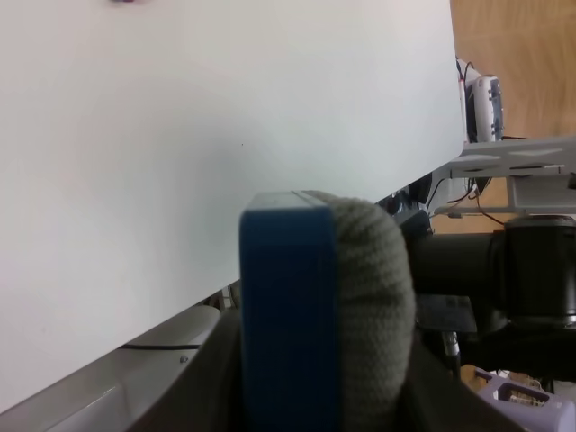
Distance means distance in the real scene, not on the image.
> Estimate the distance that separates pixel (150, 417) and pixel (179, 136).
Approximately 35.4 centimetres.
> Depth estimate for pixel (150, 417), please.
Pixel (150, 417) sits about 7.8 centimetres away.
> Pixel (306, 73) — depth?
Its depth is about 53.9 centimetres.
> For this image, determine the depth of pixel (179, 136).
41.5 centimetres.
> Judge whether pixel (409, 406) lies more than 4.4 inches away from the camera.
no
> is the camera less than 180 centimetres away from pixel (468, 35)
no
